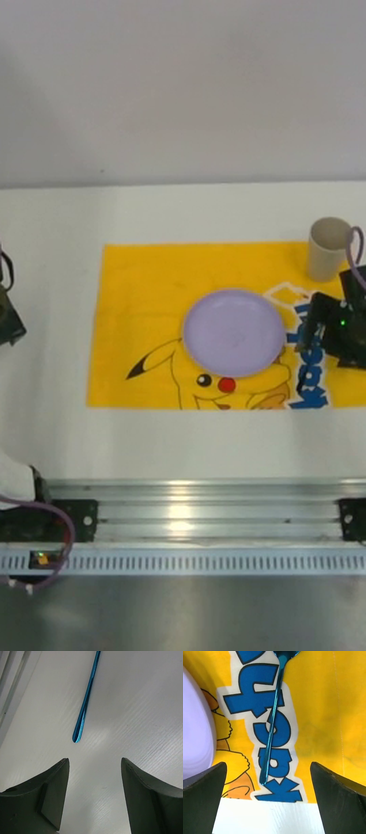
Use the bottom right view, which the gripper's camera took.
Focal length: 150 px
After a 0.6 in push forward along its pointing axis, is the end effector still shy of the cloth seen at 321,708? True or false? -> true
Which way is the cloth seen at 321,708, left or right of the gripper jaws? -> right
